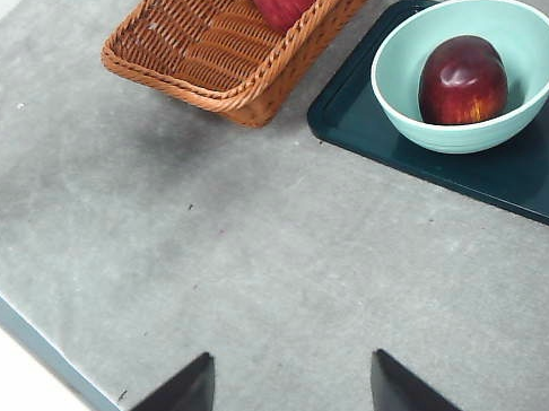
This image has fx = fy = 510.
(1) Which side of the fingers is the plum on, and how far over?
Solution: right: 11.0 centimeters
(2) How far to go forward till I'm level with the plum?
Solution: 24.0 centimeters
(3) in gripper frame, up/down to the plum?
Solution: up: 5.2 centimeters
